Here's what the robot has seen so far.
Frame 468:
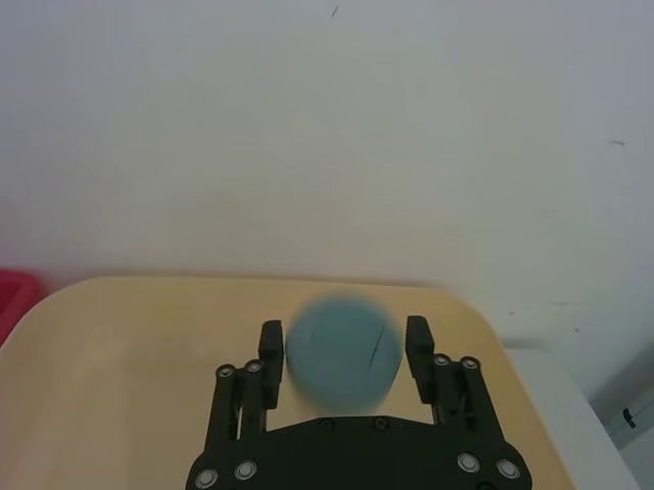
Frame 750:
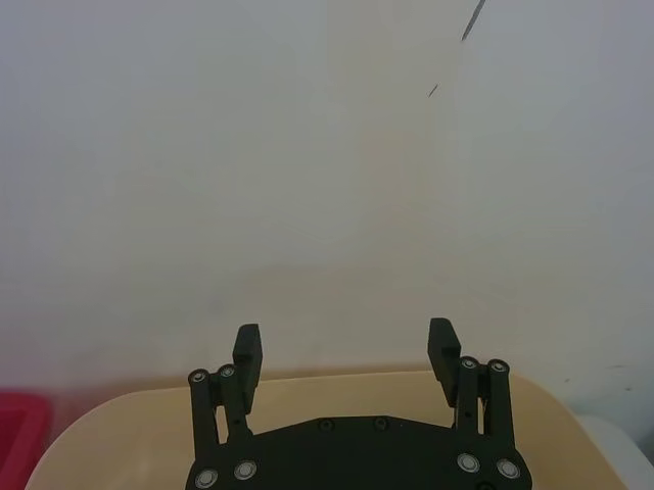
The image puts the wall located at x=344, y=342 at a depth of 29cm.
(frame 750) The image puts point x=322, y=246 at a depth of 23cm.
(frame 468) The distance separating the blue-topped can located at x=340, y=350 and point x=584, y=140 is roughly 23cm.
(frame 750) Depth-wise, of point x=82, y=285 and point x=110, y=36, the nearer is point x=110, y=36.
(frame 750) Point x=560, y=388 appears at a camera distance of 38cm.
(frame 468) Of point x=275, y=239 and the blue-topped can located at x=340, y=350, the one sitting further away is point x=275, y=239.
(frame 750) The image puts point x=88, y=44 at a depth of 15cm.
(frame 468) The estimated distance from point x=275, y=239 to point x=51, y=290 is 20cm.
